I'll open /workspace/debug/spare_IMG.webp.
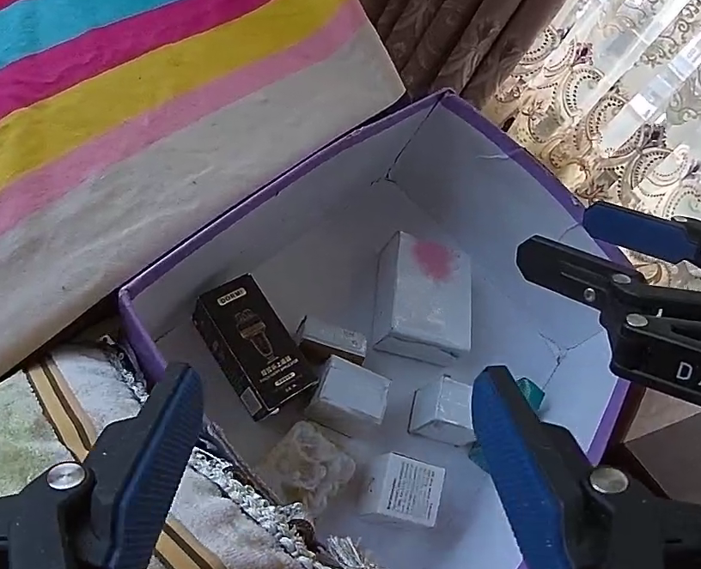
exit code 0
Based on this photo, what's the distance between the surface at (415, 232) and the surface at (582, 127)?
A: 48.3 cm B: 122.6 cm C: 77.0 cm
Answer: C: 77.0 cm
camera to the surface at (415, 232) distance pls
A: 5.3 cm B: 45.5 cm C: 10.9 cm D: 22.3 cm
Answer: B: 45.5 cm
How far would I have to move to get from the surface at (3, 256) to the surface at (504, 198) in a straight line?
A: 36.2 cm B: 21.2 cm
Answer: A: 36.2 cm
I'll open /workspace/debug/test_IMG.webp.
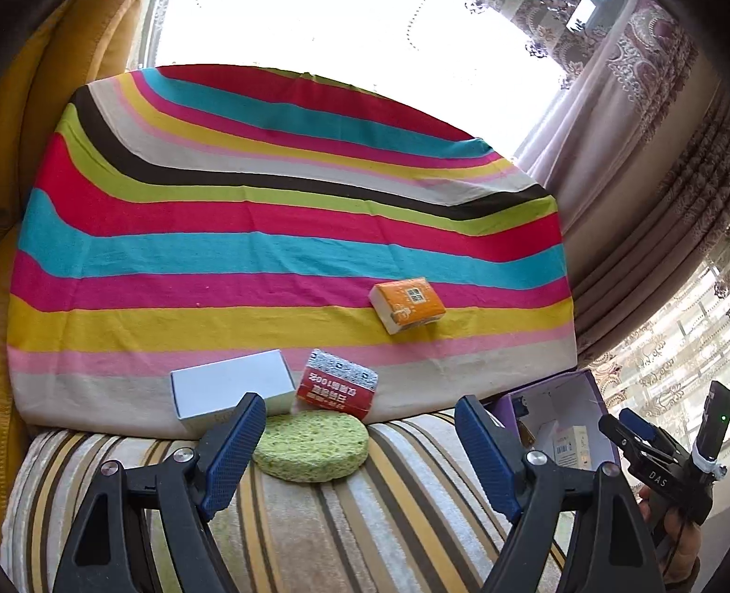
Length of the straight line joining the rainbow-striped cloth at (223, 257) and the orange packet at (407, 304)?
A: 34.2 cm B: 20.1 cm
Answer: B: 20.1 cm
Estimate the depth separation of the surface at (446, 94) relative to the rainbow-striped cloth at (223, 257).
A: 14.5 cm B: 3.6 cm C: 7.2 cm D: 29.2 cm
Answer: D: 29.2 cm
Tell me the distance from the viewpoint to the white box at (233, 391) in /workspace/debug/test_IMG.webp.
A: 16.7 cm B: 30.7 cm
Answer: A: 16.7 cm
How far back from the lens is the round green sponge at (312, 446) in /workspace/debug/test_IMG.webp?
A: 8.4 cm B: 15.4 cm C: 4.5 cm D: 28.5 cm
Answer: B: 15.4 cm
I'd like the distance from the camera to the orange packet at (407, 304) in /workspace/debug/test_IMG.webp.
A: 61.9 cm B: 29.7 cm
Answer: B: 29.7 cm
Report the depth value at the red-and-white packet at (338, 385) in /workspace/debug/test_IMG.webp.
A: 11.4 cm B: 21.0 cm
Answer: B: 21.0 cm
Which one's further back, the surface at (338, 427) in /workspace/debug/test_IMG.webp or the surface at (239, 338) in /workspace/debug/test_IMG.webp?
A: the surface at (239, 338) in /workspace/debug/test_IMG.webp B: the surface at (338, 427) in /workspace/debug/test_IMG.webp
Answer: A: the surface at (239, 338) in /workspace/debug/test_IMG.webp
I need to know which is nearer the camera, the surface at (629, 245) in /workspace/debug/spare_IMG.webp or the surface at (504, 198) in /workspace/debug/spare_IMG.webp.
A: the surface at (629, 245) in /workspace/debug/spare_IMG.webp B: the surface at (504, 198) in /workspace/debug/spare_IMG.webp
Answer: A: the surface at (629, 245) in /workspace/debug/spare_IMG.webp
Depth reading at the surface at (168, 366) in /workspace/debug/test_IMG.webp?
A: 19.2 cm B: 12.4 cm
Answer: A: 19.2 cm
